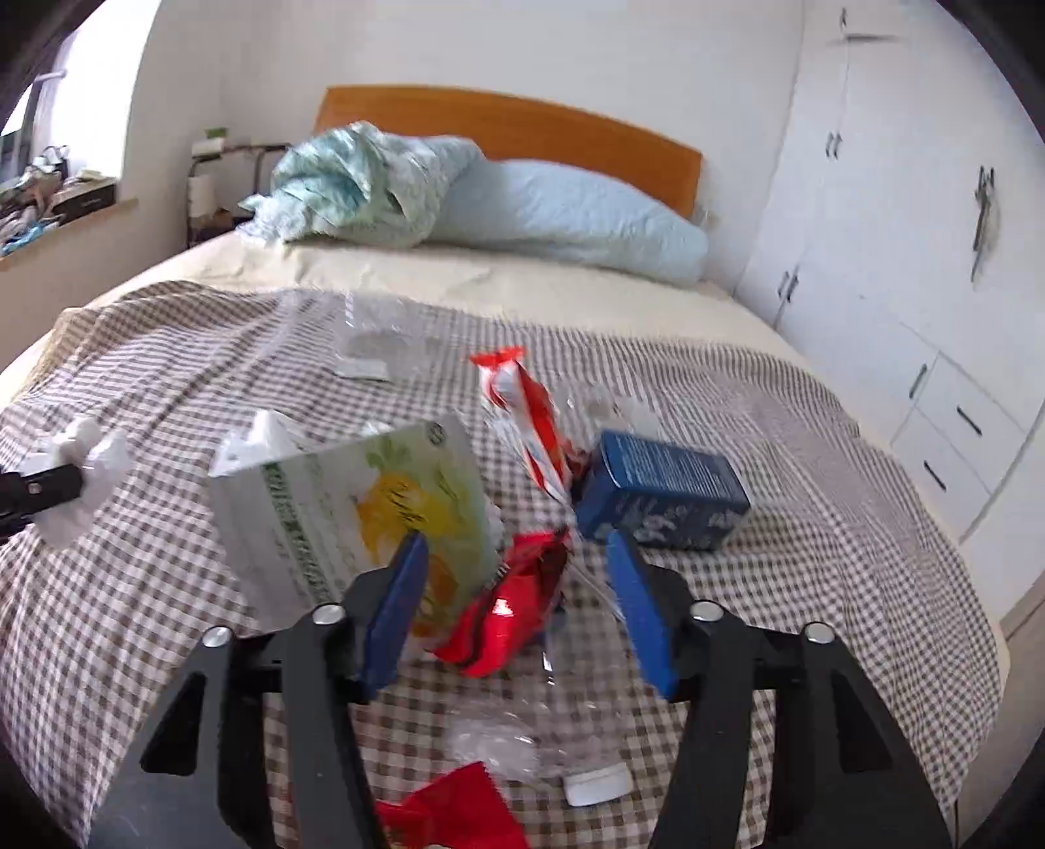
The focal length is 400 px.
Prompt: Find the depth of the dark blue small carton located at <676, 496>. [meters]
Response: ~0.26 meters.

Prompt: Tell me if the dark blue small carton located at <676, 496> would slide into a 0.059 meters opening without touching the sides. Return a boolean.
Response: False

